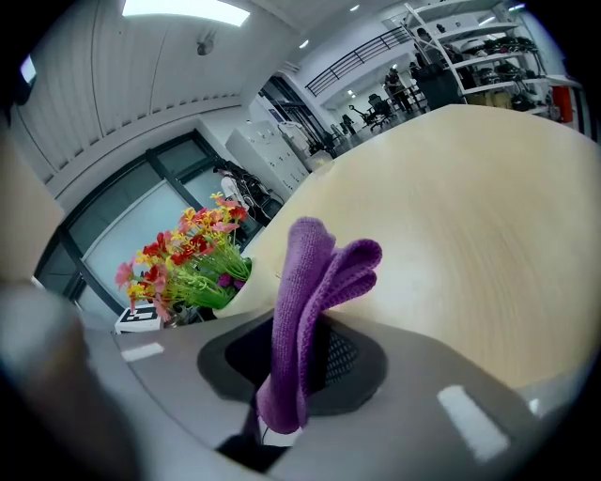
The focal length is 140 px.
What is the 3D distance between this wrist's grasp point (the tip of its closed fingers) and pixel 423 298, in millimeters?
136

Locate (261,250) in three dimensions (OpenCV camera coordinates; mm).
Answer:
(-131, 45, 504)

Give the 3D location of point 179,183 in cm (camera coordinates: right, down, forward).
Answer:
(-181.1, -83.3, 173.6)

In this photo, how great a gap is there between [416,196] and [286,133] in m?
3.61

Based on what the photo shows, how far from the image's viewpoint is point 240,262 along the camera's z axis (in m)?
0.19

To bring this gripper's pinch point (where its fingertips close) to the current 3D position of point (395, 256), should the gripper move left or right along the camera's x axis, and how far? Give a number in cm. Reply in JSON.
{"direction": "right", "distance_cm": 13.8}

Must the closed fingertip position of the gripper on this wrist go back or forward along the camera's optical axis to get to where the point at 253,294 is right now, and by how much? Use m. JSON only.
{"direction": "forward", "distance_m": 0.078}

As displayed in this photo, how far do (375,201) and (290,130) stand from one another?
3.67m

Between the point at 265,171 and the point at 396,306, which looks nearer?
the point at 396,306

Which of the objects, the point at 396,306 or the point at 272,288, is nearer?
the point at 396,306

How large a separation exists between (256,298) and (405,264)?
0.661ft

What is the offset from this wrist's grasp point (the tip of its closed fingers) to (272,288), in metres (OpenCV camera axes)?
(-0.030, 0.024, 0.098)

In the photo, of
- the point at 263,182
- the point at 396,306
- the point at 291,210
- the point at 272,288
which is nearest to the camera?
the point at 396,306

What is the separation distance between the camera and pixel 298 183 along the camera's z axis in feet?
7.92

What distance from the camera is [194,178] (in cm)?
197.5

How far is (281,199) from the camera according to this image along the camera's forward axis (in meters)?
2.40

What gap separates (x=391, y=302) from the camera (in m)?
0.13

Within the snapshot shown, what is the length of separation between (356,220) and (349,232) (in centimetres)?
3.6

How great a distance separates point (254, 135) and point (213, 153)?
918 mm

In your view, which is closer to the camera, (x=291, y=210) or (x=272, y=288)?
(x=272, y=288)

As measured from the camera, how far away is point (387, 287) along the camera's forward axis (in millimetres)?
147

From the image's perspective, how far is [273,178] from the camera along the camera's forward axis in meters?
2.18

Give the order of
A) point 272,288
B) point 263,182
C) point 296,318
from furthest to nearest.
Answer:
1. point 263,182
2. point 272,288
3. point 296,318

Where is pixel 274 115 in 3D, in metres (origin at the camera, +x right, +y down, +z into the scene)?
(-0.638, -3.402, 3.190)

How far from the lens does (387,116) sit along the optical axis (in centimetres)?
363.5

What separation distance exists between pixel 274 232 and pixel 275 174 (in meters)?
1.87

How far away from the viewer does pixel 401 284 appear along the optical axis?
0.14 meters
